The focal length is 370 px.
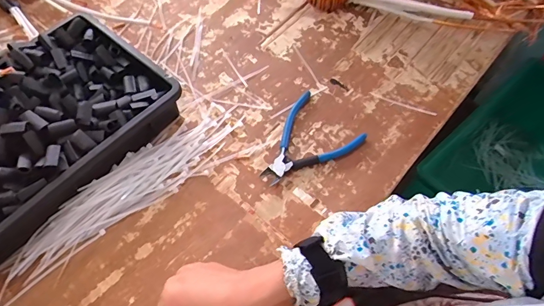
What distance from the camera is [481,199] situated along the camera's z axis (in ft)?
1.08

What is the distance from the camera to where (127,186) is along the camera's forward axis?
474 millimetres

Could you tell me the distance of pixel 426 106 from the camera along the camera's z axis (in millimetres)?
524

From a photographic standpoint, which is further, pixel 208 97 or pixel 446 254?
pixel 208 97

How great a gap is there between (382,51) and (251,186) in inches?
11.89

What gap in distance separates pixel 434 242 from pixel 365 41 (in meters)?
0.36

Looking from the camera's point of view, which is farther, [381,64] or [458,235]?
[381,64]

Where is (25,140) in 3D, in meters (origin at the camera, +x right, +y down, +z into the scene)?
(-0.295, -0.015, 0.438)

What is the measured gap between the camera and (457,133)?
3.640 ft

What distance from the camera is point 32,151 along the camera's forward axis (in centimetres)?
43.9

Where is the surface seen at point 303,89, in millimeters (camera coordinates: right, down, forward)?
(47, -95, 555)

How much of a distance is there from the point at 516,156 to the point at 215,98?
944mm

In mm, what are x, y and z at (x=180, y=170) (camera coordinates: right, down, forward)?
(-122, 24, 490)

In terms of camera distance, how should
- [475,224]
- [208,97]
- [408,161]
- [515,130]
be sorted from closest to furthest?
1. [475,224]
2. [408,161]
3. [208,97]
4. [515,130]

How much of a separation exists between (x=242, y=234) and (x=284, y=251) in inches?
3.91

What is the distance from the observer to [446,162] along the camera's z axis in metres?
1.04

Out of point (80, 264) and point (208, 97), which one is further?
point (208, 97)

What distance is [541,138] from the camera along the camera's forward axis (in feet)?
3.42

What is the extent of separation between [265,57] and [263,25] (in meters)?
0.07

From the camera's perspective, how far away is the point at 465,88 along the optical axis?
0.54m

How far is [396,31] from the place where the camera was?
597 millimetres

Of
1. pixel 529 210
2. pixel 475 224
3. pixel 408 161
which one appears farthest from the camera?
pixel 408 161

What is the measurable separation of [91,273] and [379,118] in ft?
1.39
